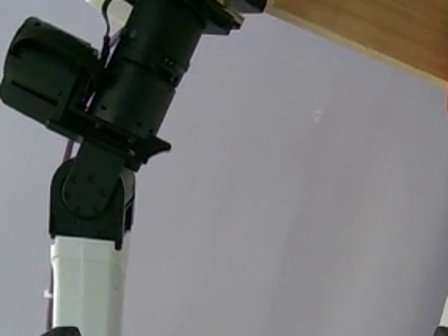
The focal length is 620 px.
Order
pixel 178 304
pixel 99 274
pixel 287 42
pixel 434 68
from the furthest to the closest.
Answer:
1. pixel 287 42
2. pixel 178 304
3. pixel 434 68
4. pixel 99 274

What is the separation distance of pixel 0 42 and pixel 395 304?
0.72 metres

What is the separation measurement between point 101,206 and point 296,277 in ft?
1.65

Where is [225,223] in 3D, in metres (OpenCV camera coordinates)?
(0.003, 0.085, 0.933)

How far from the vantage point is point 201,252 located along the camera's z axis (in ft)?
3.01

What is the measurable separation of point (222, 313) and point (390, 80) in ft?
1.55

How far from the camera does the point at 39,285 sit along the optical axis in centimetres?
87.9

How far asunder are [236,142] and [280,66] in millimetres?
146

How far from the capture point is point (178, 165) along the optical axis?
948mm

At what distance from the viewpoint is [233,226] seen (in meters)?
0.93

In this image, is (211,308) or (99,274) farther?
(211,308)

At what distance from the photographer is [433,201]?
3.234 ft

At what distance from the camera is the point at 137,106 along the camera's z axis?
19.44 inches

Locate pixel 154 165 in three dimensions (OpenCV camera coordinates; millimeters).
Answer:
(-103, -2, 943)

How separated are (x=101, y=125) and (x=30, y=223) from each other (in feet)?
1.53

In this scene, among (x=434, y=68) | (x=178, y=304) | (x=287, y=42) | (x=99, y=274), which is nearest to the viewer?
(x=99, y=274)

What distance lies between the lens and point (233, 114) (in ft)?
3.21

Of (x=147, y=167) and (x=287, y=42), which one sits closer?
(x=147, y=167)

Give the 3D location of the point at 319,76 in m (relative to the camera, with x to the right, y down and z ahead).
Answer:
(0.155, -0.146, 1.015)

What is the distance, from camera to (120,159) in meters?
0.49

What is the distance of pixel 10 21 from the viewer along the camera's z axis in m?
0.98

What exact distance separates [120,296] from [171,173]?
1.474ft
